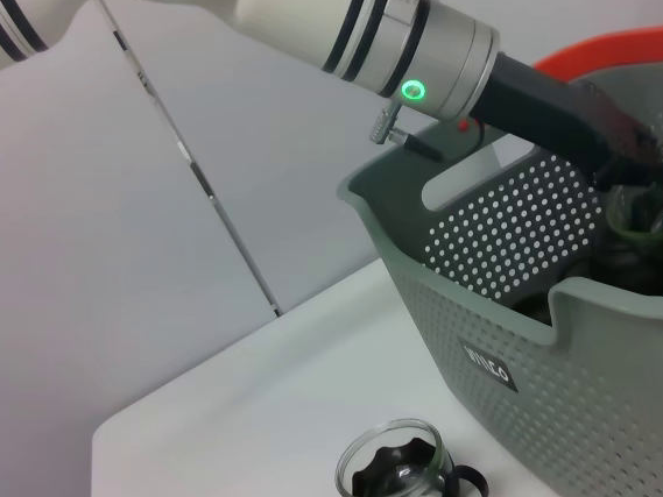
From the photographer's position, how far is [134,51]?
0.712 m

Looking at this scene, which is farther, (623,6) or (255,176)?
(255,176)

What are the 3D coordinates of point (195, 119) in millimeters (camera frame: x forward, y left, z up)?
(748, 142, 135)

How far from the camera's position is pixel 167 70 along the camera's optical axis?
72.6 centimetres

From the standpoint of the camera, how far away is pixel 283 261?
0.825 metres

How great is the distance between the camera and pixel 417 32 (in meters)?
0.387

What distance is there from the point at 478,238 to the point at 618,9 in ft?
0.876

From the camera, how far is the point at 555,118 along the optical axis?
0.424 meters

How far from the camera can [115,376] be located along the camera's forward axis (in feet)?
2.621

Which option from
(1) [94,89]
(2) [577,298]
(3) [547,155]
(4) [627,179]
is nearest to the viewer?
(2) [577,298]

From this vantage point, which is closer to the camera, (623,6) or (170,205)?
(623,6)

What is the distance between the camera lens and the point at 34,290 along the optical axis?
2.446 ft

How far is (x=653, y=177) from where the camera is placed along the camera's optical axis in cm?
46.7

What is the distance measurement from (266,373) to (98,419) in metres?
0.222

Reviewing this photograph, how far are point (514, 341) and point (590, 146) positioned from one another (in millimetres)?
159

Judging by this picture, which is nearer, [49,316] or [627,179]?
[627,179]

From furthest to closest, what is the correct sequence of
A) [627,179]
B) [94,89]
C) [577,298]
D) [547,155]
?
[94,89] → [547,155] → [627,179] → [577,298]

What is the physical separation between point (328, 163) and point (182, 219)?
6.91 inches

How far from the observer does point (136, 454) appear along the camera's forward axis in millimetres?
707

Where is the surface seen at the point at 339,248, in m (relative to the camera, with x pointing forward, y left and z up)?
(0.845, -0.010, 0.000)

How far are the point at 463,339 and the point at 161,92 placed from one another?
17.85 inches

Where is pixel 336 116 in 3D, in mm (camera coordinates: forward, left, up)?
(801, -5, 149)

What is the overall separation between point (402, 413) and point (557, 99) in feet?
0.905
